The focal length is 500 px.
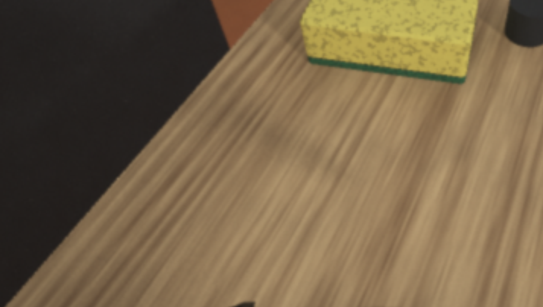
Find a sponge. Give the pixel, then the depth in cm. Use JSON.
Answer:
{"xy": [393, 22], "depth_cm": 29.8}

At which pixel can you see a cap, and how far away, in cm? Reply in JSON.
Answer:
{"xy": [530, 17], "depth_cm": 29.2}

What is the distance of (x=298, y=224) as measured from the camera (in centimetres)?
27.3

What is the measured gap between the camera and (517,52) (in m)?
0.310

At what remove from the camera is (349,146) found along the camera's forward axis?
0.970 feet

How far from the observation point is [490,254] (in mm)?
236

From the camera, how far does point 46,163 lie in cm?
54.6
